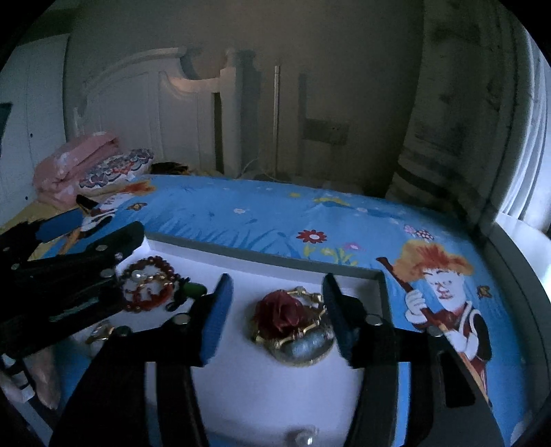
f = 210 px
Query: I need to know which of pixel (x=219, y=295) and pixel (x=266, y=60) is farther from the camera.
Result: pixel (x=266, y=60)
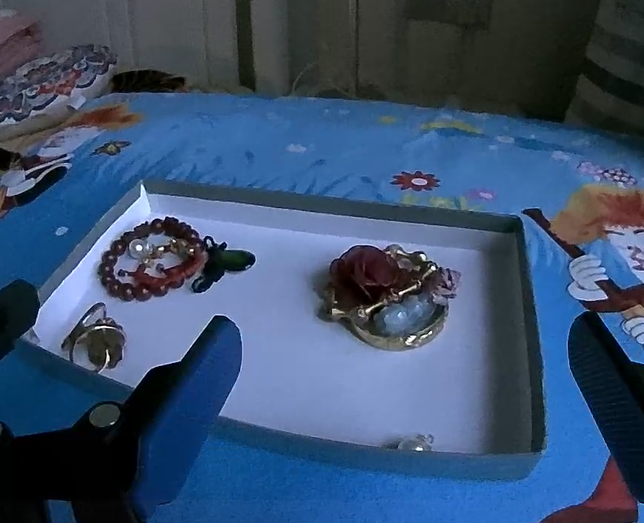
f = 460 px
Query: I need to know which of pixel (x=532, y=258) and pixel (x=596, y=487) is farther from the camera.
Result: pixel (x=532, y=258)
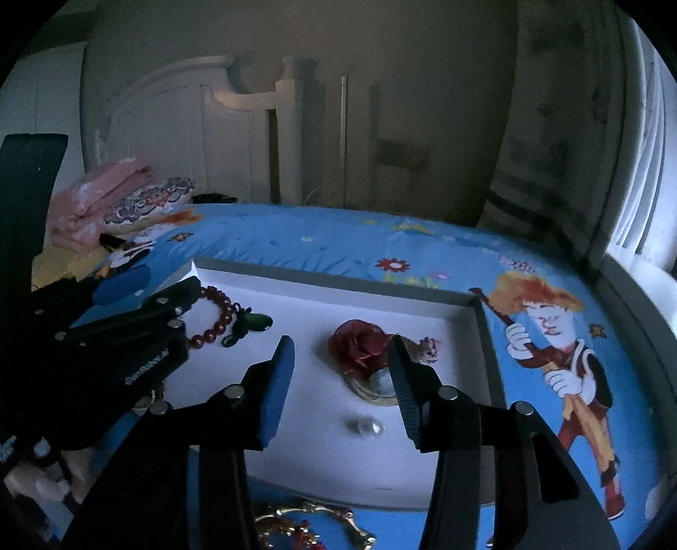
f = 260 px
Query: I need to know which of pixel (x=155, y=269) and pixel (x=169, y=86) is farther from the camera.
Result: pixel (x=169, y=86)
